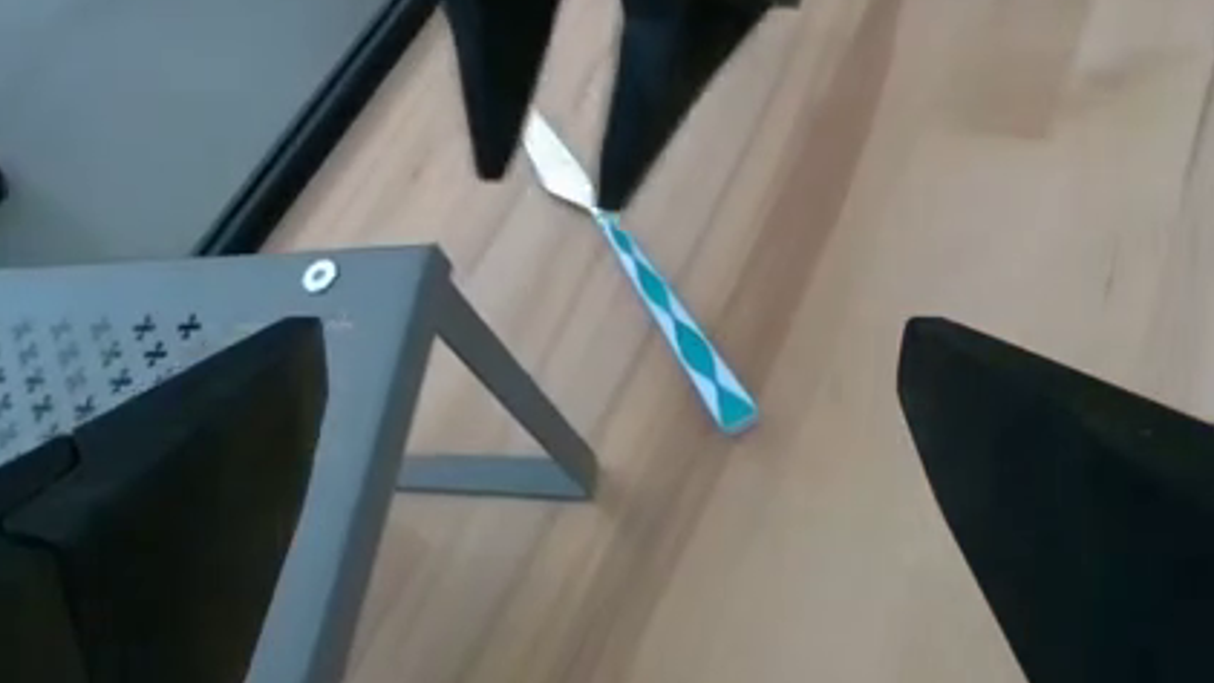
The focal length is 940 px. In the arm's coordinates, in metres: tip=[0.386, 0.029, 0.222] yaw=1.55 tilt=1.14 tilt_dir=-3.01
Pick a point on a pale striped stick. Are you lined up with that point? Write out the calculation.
Pale striped stick: at (656, 301)
Spot straight below the gripper: below the picture
Gap right in the picture ≈ -0.030 m
Gap up in the picture ≈ 0.171 m
Picture right, in the arm's axes = (cos(yaw), sin(yaw)) = (cos(1.55), sin(1.55)) = (0.021, 1.000)
Picture up, in the arm's axes = (-sin(yaw), cos(yaw)) = (-1.000, 0.021)
Move = gap right * picture right + gap up * picture up = -0.030 * (0.021, 1.000) + 0.171 * (-1.000, 0.021) = (-0.172, -0.026) m
Target = tip + move = (0.386, 0.029) + (-0.172, -0.026) = (0.214, 0.003) m
Length of the move = sqrt((-0.172)^2 + (-0.026)^2) = 0.174 m
Lined up (within 0.02 m)? 0.174 >= 0.02, so no
